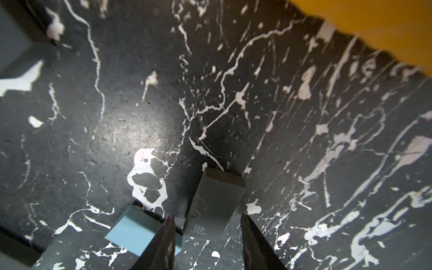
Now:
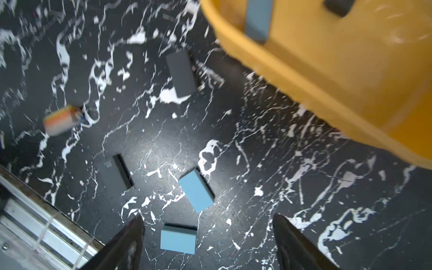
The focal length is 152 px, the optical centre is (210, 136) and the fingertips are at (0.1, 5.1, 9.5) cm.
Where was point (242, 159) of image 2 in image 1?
[211, 169]
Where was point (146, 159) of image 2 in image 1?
[38, 212]
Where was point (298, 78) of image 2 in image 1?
out of view
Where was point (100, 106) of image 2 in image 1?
out of view
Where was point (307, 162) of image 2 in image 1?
[339, 141]
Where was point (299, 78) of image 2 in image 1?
out of view
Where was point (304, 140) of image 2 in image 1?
[334, 99]
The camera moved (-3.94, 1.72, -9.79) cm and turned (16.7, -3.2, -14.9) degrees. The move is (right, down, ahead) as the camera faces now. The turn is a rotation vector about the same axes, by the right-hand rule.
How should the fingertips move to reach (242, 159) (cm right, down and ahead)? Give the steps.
Same point in image 1: (211, 169)
Lens distortion: small
Corrected for the turn = (211, 169) rotated by (-16.7, 3.2, 14.9) degrees = (204, 220)
Shift in y = 220 − 159 = 61 px
Pixels from centre = 220 − 136 = 84 px
Depth = (focal length × move down − pixels from centre × move ahead) / shift = (152 × 1.72 − 84 × (-9.79)) / 61 = (261.44 − (-822.36)) / 61 = 1083.8 / 61 = 17.8 cm
Right of the camera ≈ 3.7 cm
Down from the camera ≈ 2.5 cm
From the fingertips = (right, down, depth) − fingertips = (3.7, 2.5, 17.8) − (0.1, 5.1, 9.5) = (3.6, -2.6, 8.3) cm
Is that point where the fingertips would close? no
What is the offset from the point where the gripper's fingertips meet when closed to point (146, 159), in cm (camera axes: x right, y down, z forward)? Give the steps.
Same point in image 1: (38, 212)
Lens distortion: small
Corrected for the turn = (38, 212) rotated by (-16.7, 3.2, 14.9) degrees = (11, 214)
Shift in x = 11 − 146 = -135 px
Pixels from centre = 11 − 210 = -199 px
Depth = (focal length × move right − pixels from centre × move ahead) / shift = (152 × (-3.94) − (-199) × (-9.79)) / (-135) = (-598.88 − 1948.21) / (-135) = -2547.09 / (-135) = 18.9 cm
Right of the camera ≈ -7.9 cm
Down from the camera ≈ 2.6 cm
From the fingertips = (right, down, depth) − fingertips = (-7.9, 2.6, 18.9) − (0.1, 5.1, 9.5) = (-8.0, -2.5, 9.4) cm
Is that point where the fingertips would close? no
